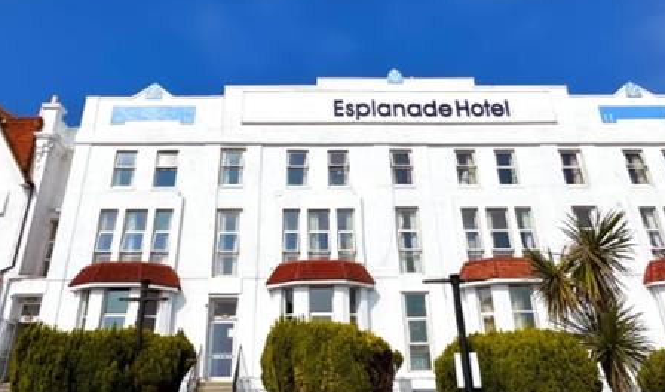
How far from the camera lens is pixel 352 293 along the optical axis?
1767 centimetres

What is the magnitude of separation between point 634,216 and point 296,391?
18759 mm

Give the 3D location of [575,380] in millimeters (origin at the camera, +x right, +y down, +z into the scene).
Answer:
(4304, 3304, 8019)

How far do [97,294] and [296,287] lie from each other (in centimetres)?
780

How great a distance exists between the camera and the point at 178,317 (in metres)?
17.0

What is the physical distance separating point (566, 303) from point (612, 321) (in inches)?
65.8

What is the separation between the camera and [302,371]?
7.74 metres

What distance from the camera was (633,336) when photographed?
40.1 feet

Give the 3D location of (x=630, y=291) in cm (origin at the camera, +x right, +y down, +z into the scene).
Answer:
(1186, 387, 1840)

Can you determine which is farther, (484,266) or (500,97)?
(500,97)

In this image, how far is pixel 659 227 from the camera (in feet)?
66.4

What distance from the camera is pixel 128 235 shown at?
18.8m

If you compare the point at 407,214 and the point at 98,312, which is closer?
the point at 98,312

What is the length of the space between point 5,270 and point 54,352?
13738mm

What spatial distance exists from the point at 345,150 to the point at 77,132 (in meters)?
13.1

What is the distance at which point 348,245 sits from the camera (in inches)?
756

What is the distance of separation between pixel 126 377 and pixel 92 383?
569 millimetres

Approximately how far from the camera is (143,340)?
311 inches

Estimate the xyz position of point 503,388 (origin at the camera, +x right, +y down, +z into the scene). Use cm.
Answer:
(310, 351, 810)

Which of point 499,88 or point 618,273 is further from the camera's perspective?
point 499,88

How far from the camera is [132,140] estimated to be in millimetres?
20885
